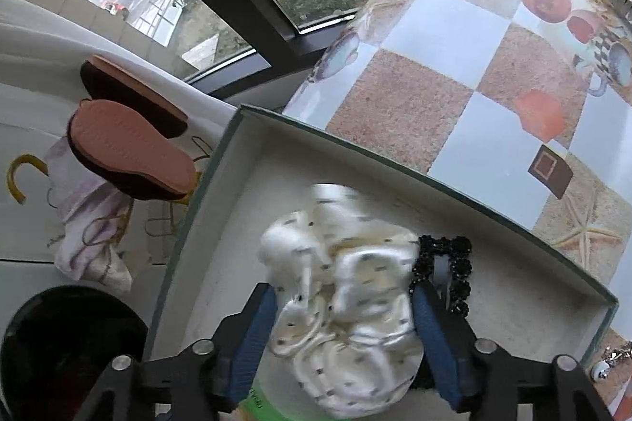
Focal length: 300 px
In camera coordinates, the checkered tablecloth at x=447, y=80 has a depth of 6in.
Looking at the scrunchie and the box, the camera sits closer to the scrunchie.
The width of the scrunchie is 2in.
